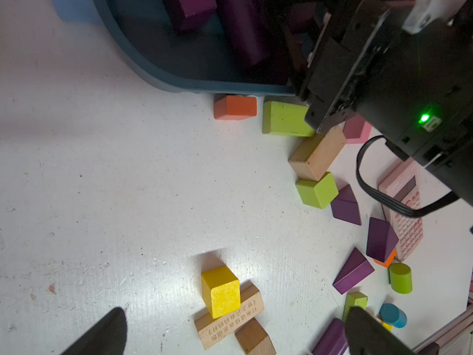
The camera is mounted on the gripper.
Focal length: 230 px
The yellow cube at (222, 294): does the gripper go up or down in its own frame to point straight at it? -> down
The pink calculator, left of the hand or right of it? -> right
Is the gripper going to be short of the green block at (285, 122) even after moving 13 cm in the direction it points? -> yes
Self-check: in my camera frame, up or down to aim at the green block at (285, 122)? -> up
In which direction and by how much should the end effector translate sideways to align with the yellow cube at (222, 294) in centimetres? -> left 1.2 cm
